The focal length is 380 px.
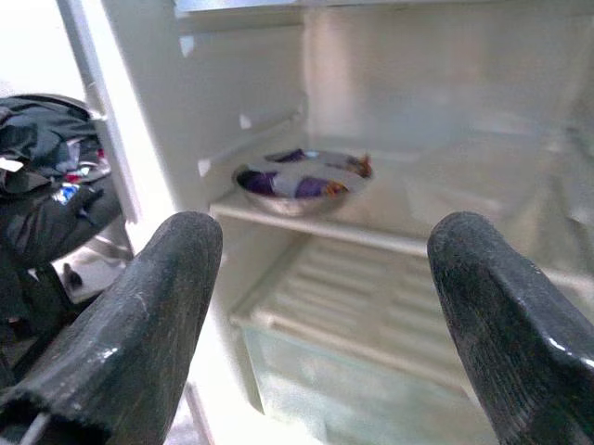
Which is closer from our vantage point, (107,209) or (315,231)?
(315,231)

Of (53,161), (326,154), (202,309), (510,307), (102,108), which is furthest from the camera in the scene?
(53,161)

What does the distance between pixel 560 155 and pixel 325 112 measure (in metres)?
0.307

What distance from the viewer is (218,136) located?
0.398m

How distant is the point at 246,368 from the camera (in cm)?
52.4

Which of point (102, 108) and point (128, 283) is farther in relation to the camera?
point (102, 108)

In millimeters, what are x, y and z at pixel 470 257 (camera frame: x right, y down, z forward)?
(37, 8, 79)

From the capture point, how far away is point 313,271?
20.98 inches

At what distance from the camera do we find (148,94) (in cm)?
31.7

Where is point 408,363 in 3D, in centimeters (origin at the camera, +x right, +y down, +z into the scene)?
(11.5, 15.0, 38.4)

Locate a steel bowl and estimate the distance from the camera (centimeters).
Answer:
(290,206), 35.5 centimeters

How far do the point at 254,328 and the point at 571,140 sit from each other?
16.98 inches

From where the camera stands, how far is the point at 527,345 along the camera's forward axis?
0.198 ft

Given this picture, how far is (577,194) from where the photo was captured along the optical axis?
15.27 inches

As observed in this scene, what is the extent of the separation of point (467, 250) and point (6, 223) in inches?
31.39

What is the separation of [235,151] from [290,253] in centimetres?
19.9

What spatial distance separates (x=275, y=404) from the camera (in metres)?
0.540

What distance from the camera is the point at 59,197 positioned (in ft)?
2.464
